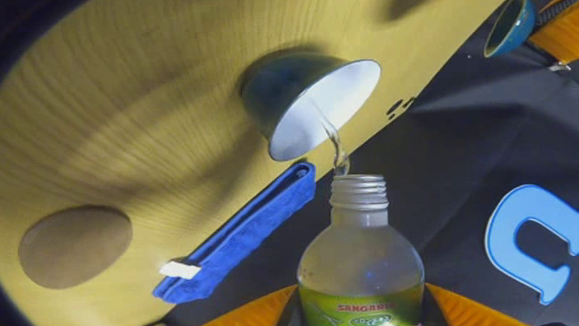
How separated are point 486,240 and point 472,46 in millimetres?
476

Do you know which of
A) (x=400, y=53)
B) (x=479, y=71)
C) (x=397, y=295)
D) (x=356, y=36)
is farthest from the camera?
(x=479, y=71)

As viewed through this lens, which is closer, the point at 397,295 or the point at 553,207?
the point at 397,295

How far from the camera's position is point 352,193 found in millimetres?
109

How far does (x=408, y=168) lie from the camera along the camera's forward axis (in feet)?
1.65

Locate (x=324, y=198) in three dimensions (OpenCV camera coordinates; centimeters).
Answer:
(6.4, 7.5, 47.4)

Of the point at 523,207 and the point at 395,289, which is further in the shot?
the point at 523,207

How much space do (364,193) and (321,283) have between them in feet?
0.16

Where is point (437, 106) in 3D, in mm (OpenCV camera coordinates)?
(301, -144, 473)

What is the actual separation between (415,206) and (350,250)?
1.477 feet

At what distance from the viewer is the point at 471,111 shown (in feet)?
1.40

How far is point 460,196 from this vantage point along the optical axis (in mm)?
446

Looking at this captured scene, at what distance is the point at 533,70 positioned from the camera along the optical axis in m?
0.33

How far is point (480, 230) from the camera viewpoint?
0.41m

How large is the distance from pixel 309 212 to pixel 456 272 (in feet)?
1.06

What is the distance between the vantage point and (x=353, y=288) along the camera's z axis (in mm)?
92

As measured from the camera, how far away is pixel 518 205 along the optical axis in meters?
0.36

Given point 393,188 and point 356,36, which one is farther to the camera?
point 393,188

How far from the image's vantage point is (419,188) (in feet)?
1.60

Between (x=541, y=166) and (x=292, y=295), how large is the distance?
54.0 cm

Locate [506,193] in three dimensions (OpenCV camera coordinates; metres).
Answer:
(0.428, 0.059, 0.386)

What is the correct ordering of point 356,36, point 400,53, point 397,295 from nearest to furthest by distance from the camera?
1. point 397,295
2. point 356,36
3. point 400,53

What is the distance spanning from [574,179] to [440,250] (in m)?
0.35
